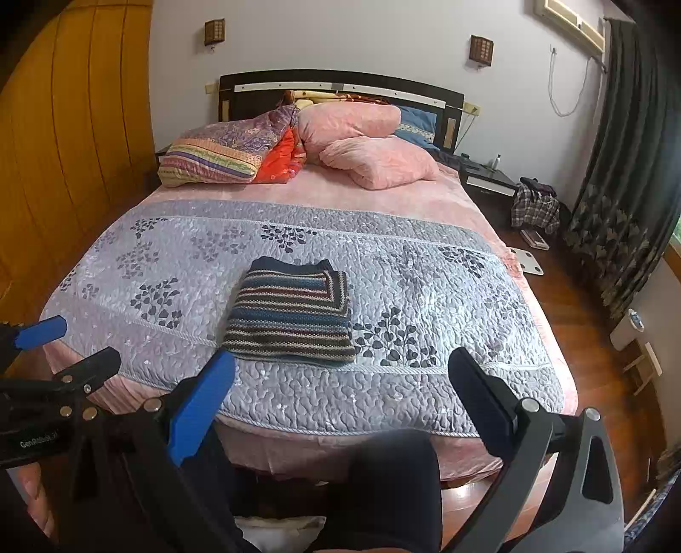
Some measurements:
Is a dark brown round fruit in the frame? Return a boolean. False
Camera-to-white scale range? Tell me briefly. The depth is 1684 mm.
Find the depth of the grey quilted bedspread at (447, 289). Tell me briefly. I'd say 681 mm.
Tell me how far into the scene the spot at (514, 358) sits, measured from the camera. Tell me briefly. Close to 522 mm.
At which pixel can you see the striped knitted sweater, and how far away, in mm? (294, 315), 531 mm
